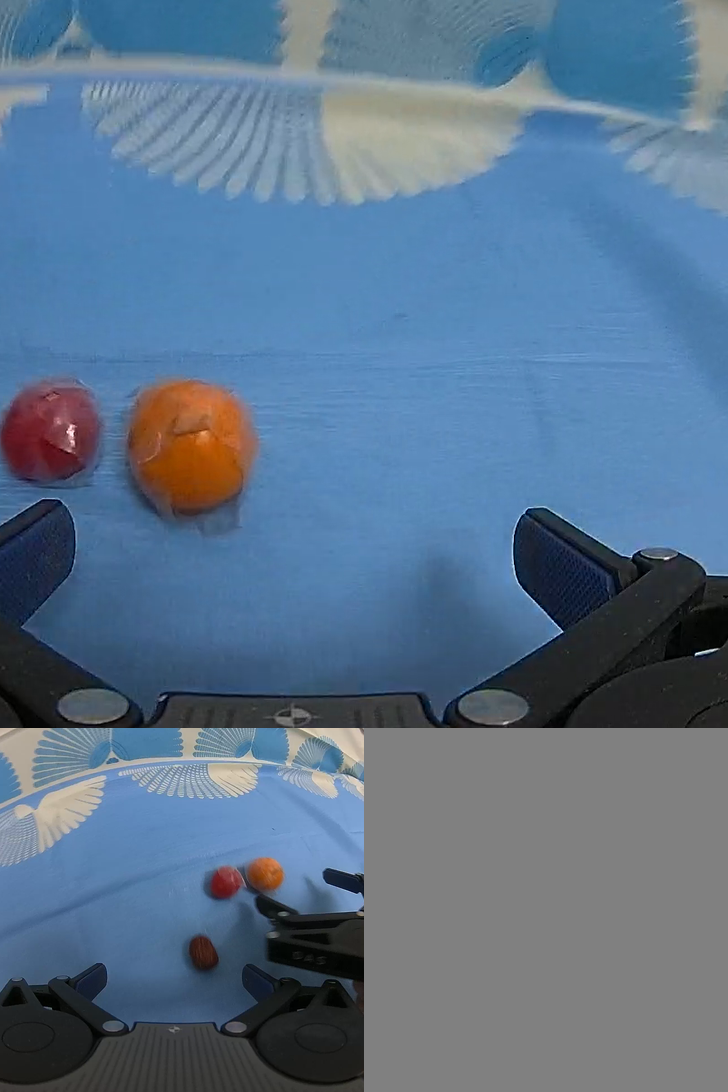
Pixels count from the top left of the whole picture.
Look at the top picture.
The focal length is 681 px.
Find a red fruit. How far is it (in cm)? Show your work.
Position in the image: (49, 433)
Opposite edges: (42, 381), (56, 481)
Span in pixels = sqrt((56 - 42)**2 + (481 - 381)**2) = 101 px
Real span ~ 3.0 cm
Distance from the camera = focal length * real span / span in pixels = 681 * 3.0 / 101 = 20.2 cm
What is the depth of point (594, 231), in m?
0.30
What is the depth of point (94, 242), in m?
0.28
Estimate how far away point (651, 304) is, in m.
0.26
